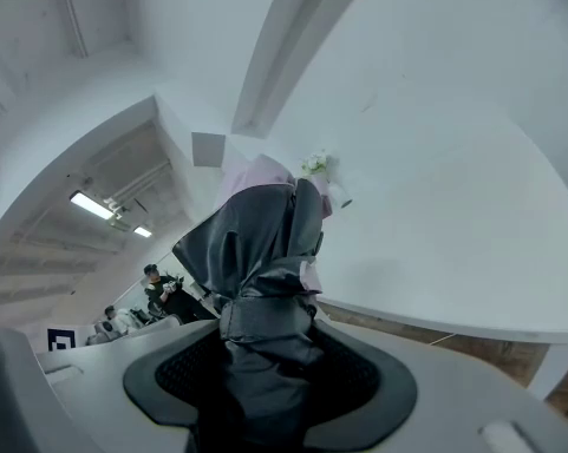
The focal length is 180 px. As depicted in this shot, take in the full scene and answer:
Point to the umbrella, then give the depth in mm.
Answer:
(260, 256), 94 mm

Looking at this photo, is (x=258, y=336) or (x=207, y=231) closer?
(x=258, y=336)

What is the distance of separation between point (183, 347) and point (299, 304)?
62mm

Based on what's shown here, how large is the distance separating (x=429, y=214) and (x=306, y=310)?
15.59 inches

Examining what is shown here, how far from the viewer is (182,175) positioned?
8.979ft

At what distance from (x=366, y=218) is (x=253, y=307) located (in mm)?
551

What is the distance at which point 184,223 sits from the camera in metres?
5.05

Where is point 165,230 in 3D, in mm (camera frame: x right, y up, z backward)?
(-3622, -101, -4785)

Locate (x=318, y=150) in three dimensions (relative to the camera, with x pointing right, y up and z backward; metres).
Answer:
(0.173, 0.377, -0.850)

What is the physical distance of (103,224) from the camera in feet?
10.24

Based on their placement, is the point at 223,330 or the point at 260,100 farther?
the point at 260,100

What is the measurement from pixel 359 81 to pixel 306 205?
691 millimetres

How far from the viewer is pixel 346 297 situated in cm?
31.8

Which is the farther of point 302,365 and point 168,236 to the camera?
point 168,236

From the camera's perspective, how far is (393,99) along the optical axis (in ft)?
1.59

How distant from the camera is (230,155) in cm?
108.2

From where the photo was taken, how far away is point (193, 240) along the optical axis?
0.10m

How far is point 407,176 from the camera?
2.039 ft
